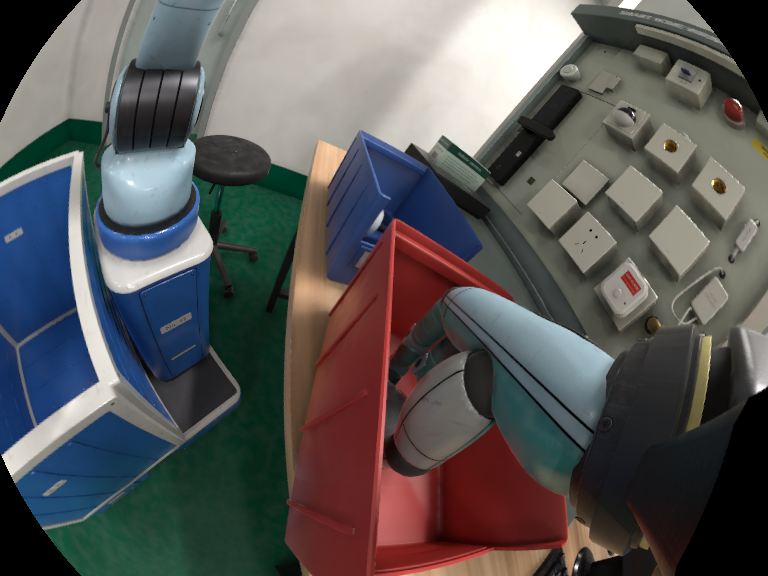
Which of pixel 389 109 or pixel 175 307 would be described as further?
pixel 389 109

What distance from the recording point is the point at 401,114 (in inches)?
52.58

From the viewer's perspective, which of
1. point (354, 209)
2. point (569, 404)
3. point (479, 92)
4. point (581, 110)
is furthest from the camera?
point (479, 92)

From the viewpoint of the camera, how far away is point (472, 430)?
77 millimetres

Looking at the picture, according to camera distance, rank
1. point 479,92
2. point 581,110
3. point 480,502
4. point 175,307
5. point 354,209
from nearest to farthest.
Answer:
1. point 480,502
2. point 354,209
3. point 175,307
4. point 581,110
5. point 479,92

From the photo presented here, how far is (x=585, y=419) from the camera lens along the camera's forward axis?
40 mm

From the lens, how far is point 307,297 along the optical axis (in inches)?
10.11

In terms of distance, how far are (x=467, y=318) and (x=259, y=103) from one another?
5.582 ft

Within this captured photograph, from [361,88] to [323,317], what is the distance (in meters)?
1.527

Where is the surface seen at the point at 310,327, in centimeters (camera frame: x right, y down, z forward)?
(-7.2, 3.8, 23.6)

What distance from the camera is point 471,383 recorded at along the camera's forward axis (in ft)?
0.258

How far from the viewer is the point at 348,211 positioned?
0.274 meters

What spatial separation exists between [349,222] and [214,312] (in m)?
0.918

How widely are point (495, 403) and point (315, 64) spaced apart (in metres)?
1.664

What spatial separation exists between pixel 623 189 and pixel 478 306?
457 millimetres

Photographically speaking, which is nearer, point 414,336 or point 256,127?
point 414,336

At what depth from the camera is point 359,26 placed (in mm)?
850

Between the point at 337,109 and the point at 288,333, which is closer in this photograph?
the point at 288,333

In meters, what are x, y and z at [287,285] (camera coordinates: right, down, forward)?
(-0.476, -0.012, 1.182)

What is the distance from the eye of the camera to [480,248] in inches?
11.04

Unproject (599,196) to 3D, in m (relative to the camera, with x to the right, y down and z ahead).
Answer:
(0.436, -0.185, 0.354)

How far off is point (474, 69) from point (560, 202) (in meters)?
1.426

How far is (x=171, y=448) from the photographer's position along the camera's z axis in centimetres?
36.9
